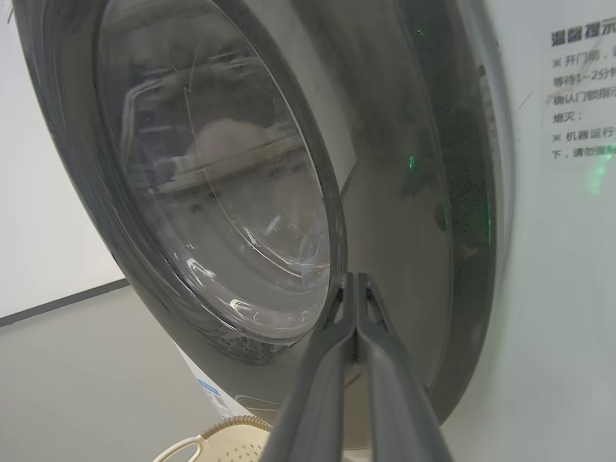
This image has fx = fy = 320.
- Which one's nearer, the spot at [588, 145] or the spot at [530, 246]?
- the spot at [588, 145]
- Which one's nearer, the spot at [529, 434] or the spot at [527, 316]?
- the spot at [527, 316]
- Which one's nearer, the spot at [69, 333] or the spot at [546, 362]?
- the spot at [546, 362]
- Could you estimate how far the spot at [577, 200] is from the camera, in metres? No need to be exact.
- 0.10 m
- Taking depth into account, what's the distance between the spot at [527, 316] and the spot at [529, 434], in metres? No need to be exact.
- 0.08 m
